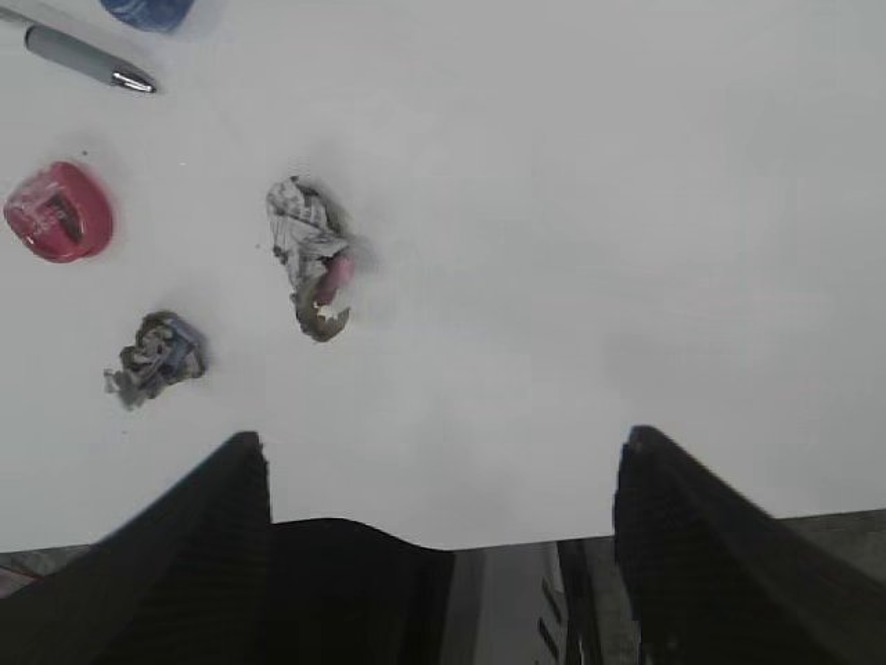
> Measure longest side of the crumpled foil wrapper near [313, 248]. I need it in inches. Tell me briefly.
Roughly 3 inches at its longest.
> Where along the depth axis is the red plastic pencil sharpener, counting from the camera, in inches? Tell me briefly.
Approximately 12 inches.
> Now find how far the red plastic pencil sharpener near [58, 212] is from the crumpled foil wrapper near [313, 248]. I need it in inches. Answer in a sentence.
It's about 4 inches.
